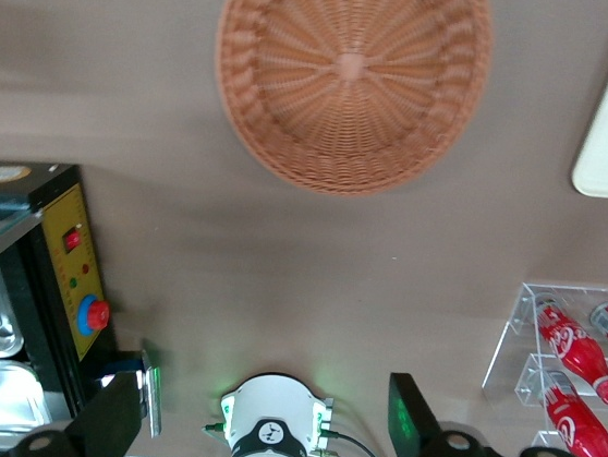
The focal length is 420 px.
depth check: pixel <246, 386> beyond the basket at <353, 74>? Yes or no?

yes

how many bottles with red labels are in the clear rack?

there are two bottles with red labels in the clear rack.

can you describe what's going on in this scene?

a woven basket sits on a plain grey-brown surface, with a black and yellow machine on the left and a clear rack holding red-labelled bottles on the right. a white and black robot part with cables is at the bottom, between dark gripper fingers.

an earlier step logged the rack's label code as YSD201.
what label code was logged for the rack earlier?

the label code logged for the rack was YSD201.

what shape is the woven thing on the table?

the woven thing is round.

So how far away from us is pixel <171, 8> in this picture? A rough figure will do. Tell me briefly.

The distance from the camera to pixel <171, 8> is 486 millimeters.

